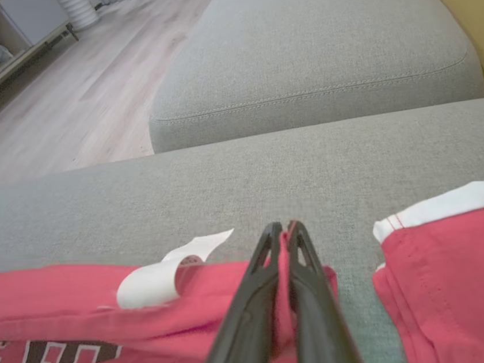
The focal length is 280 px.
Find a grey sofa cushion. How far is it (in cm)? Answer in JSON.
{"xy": [312, 50], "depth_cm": 43.6}
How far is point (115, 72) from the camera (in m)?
1.62
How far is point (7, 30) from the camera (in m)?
1.86
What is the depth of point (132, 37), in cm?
197.3
